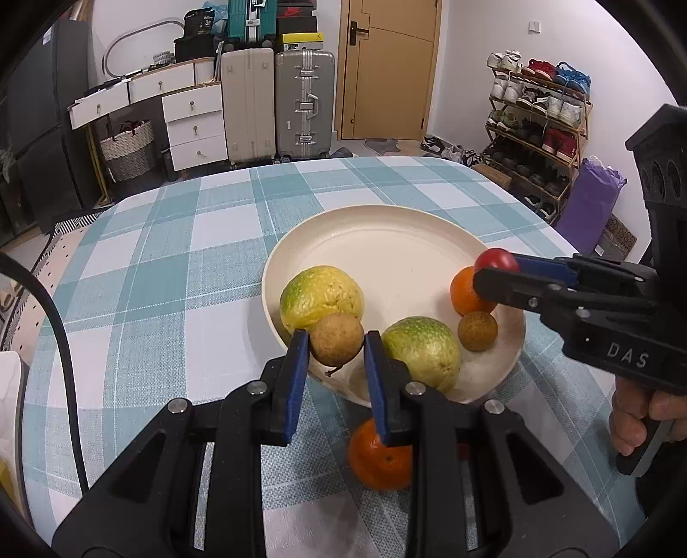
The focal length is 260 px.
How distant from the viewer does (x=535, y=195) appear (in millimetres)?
1502

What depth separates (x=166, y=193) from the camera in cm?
38.6

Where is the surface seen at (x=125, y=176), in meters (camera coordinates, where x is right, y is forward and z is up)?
(-1.488, 1.329, 0.653)

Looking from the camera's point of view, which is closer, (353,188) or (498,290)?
(498,290)

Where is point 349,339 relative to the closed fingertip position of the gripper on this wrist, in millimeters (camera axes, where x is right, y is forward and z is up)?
(6, -12, 3)

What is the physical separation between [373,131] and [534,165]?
151.1 cm

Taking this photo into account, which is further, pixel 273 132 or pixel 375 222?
pixel 273 132

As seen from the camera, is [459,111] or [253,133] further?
[459,111]

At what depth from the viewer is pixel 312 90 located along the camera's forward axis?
4.549ft

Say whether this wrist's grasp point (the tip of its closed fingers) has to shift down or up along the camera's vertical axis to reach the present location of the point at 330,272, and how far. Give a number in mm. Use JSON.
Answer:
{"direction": "up", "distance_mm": 33}

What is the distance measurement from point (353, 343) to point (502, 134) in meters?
2.165

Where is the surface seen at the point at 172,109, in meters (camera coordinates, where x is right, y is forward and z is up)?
(-1.036, 1.204, 1.012)

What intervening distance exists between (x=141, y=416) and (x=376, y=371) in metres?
0.185

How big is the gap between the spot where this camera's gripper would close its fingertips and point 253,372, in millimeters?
91

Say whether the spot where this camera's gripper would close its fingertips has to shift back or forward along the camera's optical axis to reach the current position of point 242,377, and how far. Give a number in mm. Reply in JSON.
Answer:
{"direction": "forward", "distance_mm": 47}

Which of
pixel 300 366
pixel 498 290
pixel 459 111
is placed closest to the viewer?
pixel 300 366

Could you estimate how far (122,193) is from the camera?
4.627 ft

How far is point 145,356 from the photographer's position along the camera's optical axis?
0.175 meters

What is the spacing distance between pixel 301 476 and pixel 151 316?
19.4cm

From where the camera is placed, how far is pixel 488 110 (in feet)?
5.700

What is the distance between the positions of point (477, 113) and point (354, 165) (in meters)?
2.246

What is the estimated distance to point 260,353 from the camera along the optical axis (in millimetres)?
194

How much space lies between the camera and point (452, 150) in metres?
2.163

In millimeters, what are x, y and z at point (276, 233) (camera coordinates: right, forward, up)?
(-71, 307, 43)

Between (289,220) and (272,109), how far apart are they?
1500 millimetres

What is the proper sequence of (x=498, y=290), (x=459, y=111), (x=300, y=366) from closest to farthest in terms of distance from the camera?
1. (x=300, y=366)
2. (x=498, y=290)
3. (x=459, y=111)

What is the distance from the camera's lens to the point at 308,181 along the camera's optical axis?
1.375 ft
